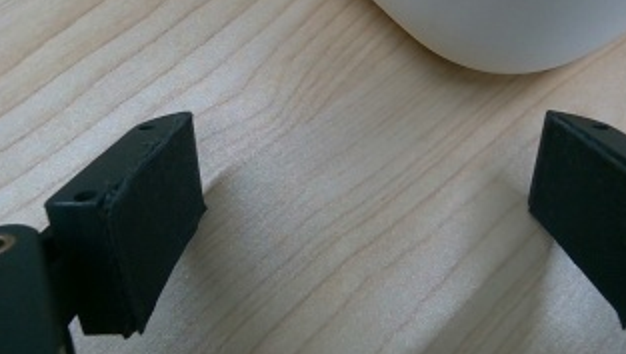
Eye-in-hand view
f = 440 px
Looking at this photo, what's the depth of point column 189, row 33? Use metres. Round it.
0.13
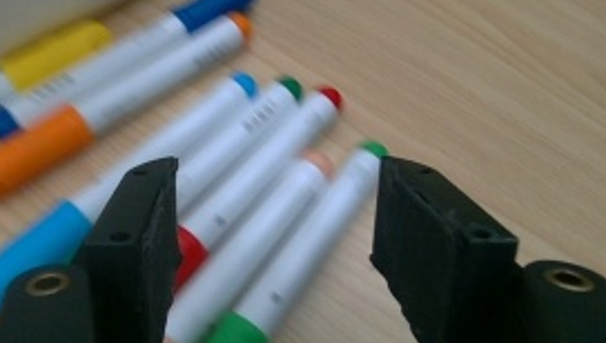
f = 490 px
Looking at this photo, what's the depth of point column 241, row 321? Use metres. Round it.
0.15
